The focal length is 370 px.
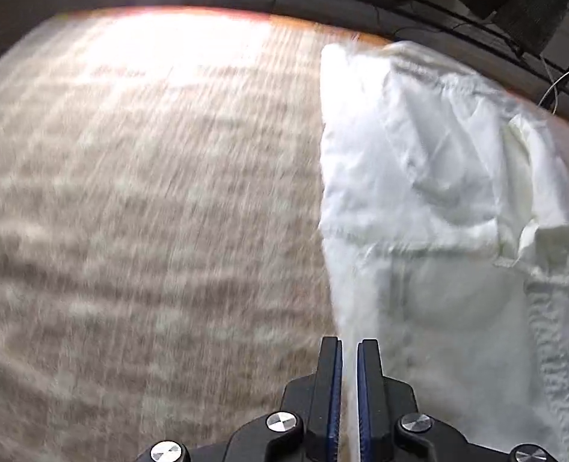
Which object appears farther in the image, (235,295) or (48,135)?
(48,135)

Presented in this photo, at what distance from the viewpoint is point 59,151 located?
8.70 inches

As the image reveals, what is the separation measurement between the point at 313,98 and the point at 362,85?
0.164 feet

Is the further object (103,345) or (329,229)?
(329,229)

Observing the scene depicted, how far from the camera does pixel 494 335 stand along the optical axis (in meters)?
0.158

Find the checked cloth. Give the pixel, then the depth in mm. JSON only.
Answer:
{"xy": [106, 236], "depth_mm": 189}

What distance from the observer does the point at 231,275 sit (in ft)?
0.608

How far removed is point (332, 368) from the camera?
9.6 cm

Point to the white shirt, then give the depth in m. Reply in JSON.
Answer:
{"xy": [467, 296], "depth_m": 0.168}

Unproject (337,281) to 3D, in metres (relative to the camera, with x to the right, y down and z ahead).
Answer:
(0.027, 0.026, 0.187)

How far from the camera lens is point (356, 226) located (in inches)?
7.97

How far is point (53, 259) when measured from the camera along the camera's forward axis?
0.177m

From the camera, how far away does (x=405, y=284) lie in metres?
0.166

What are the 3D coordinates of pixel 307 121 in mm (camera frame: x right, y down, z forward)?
(15, -80, 261)

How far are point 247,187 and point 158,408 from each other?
13.2cm

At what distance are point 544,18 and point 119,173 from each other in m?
0.838

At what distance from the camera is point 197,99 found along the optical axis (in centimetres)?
26.4

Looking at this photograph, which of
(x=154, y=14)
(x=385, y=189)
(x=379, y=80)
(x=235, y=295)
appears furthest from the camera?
(x=154, y=14)

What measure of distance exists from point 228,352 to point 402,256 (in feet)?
0.321
